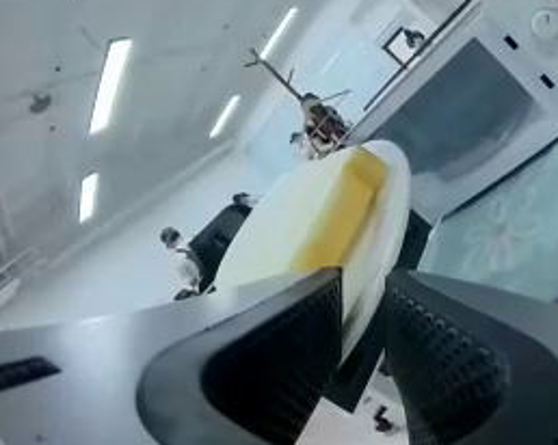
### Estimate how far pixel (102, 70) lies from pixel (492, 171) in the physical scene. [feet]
10.3

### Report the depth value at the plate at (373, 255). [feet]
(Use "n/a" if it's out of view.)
0.4

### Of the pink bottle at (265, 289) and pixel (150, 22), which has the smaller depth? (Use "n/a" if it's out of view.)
n/a

